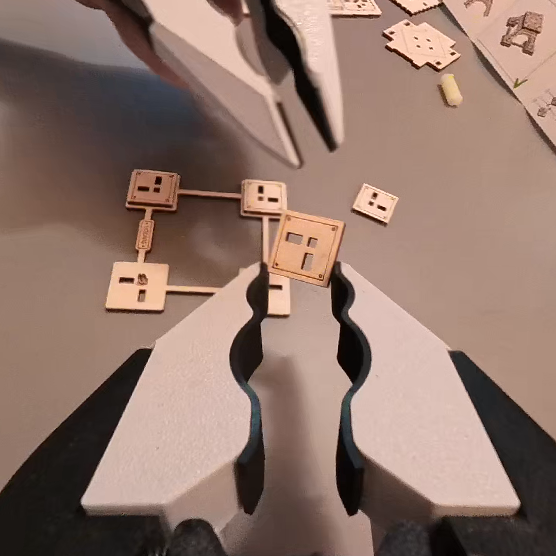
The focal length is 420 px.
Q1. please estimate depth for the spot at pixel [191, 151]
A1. The spot at pixel [191, 151] sits about 0.251 meters away.

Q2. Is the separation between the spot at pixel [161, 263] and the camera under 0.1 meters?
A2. Nope.

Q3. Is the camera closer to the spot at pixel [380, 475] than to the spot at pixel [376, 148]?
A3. Yep.

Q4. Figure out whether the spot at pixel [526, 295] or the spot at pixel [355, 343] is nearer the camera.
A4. The spot at pixel [355, 343] is nearer.

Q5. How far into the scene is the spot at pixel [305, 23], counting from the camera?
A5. Its depth is about 0.150 meters.

